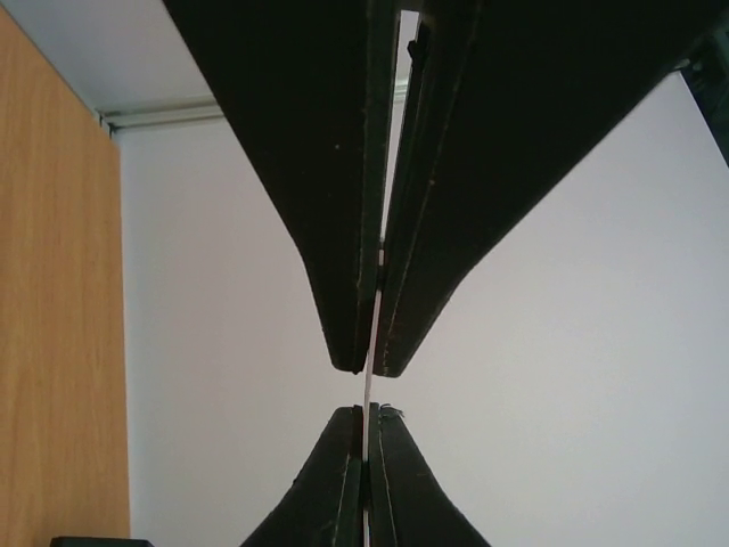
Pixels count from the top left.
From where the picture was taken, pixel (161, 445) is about 547 mm away.
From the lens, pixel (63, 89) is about 494 mm away.
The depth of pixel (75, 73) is 581 mm.
